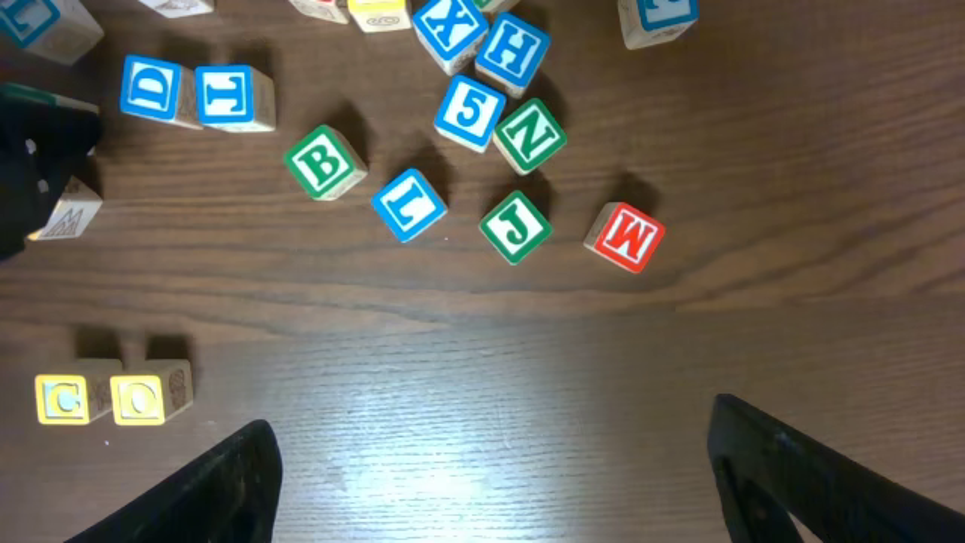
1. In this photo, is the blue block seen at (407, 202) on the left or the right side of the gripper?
Left.
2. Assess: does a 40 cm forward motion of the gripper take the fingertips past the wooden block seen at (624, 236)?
Yes.
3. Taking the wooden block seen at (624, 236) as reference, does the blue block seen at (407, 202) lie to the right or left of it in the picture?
Left.
